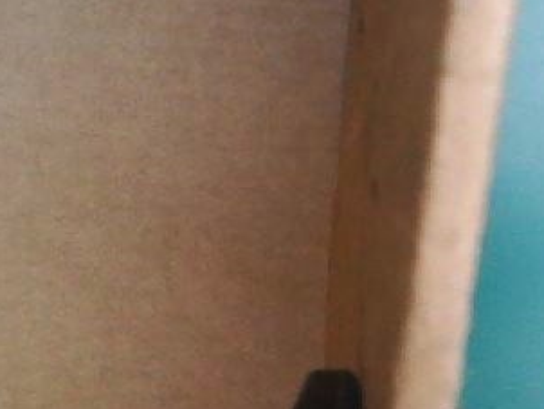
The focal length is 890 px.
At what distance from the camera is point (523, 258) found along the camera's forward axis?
0.552 feet

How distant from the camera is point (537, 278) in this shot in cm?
16.9

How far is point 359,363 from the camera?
0.360 ft

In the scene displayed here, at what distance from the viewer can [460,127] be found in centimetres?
7.2

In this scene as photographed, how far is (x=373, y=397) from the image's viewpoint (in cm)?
9.2

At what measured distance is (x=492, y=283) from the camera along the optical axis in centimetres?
17.0
